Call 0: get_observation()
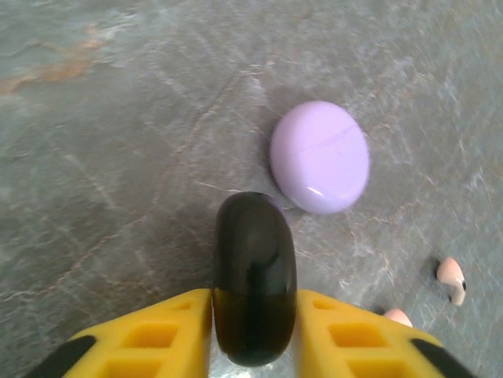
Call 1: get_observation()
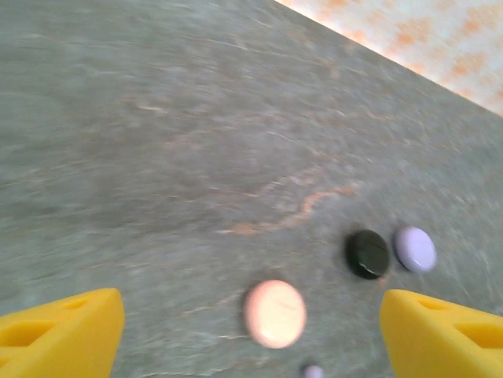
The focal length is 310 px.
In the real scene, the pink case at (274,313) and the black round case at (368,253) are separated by 12.0 cm, point to point.
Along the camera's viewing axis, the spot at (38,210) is 20.1 cm out.
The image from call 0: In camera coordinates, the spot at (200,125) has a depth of 12.1 cm.
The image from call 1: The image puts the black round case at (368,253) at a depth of 29.6 cm.
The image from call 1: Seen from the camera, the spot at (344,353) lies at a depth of 26.9 cm.
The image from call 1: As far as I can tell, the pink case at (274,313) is 23.0 cm from the camera.
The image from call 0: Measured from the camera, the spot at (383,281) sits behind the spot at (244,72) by 3.1 cm.
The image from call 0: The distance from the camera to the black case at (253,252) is 7.3 cm.
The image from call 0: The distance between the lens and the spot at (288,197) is 13.1 cm.
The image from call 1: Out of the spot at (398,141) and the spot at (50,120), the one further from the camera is the spot at (398,141).
